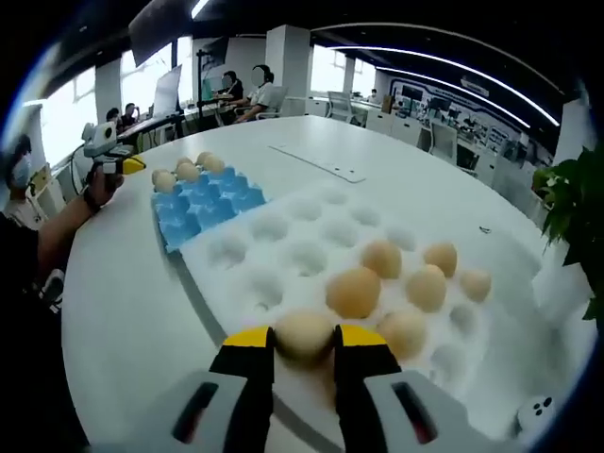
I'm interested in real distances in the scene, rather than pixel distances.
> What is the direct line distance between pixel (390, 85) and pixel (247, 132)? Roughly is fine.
6.45 m
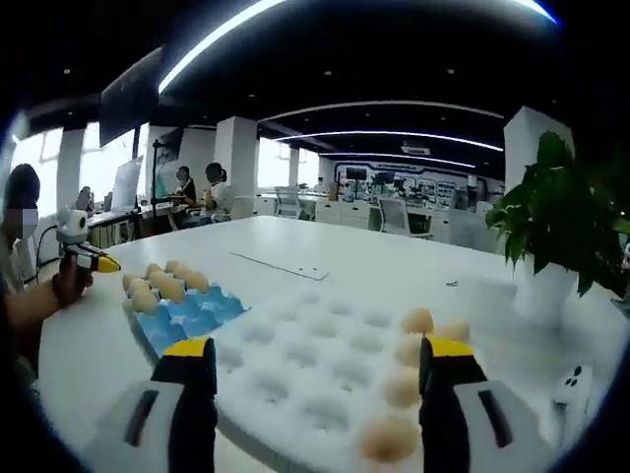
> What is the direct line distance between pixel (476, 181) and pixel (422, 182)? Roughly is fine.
1.51 m
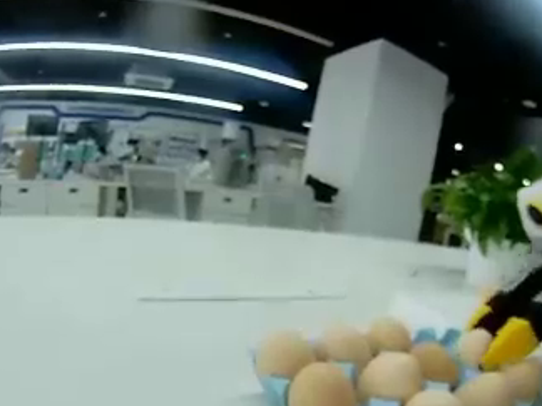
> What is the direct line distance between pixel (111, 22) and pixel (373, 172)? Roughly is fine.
3.59 m
